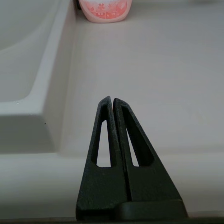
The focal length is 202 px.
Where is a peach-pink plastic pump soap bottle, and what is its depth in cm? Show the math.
Location: (104, 9)
Opposite edges: (82, 11), (129, 11)
Size in the image = 129 − 82 = 47 px
True size ≈ 9.0 cm
Depth = focal length × true size / size in the image = 202 × 9.0 / 47 = 38.7 cm
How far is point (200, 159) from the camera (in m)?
0.19
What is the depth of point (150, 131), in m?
0.22
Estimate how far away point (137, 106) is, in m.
0.24
